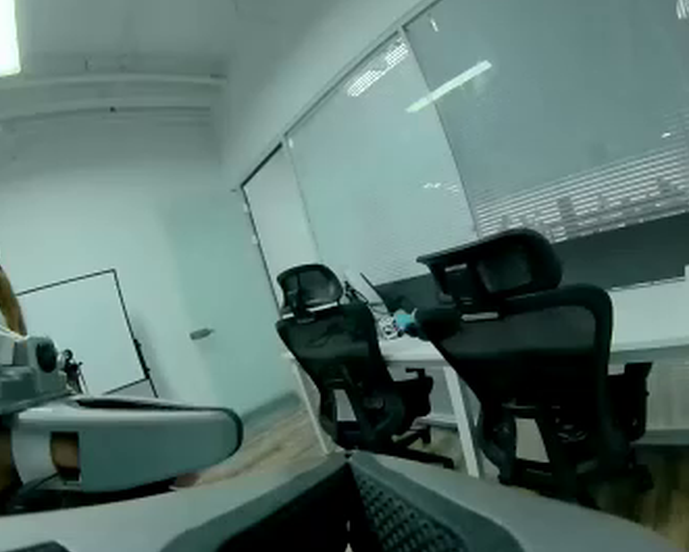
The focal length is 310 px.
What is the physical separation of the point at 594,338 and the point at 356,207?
5.554 feet

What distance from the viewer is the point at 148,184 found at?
278.9 cm

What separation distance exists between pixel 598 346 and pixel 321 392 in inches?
47.80

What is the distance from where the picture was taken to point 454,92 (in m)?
1.445

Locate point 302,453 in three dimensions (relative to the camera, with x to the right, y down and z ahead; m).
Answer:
(-0.310, 1.296, 2.094)

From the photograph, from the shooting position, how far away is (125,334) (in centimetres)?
214.5

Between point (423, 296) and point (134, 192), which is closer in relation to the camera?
point (423, 296)

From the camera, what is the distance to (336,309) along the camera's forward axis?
1.255 m

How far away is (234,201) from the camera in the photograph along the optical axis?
10.580 feet

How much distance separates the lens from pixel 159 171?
2860mm

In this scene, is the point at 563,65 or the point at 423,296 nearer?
the point at 563,65

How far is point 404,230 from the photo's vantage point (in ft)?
6.066

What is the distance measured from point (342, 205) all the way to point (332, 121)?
1.933ft

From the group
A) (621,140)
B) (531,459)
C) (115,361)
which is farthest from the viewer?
(115,361)

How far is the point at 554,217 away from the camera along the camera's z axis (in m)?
1.244

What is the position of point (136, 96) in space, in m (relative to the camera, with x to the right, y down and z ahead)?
(-2.085, -1.831, 2.634)

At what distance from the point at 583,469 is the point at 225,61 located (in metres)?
4.013

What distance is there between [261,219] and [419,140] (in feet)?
6.082

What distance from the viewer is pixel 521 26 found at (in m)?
1.128

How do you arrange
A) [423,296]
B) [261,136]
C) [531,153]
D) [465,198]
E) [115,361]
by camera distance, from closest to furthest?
[531,153] → [465,198] → [423,296] → [115,361] → [261,136]

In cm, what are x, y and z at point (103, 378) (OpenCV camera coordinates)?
(-186.1, 75.8, 199.9)

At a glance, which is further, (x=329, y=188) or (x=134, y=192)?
(x=134, y=192)

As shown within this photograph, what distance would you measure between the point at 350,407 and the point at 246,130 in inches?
104.42
